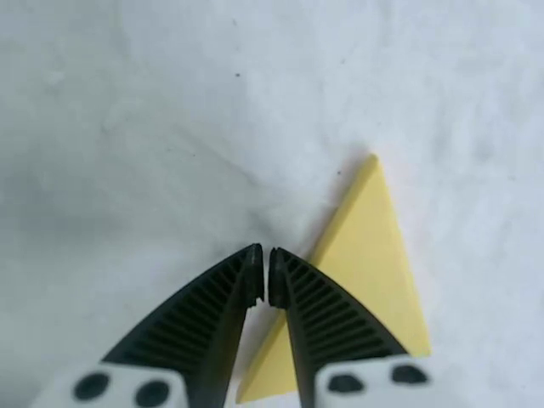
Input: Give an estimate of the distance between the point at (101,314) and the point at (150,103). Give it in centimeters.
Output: 7.7 cm.
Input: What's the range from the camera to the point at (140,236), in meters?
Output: 0.127 m.
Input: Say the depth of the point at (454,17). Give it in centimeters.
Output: 10.5 cm.
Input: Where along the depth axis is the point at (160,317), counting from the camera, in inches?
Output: 3.7 in.
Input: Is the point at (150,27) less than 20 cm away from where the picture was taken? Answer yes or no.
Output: Yes.
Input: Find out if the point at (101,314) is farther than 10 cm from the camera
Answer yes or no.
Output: Yes.
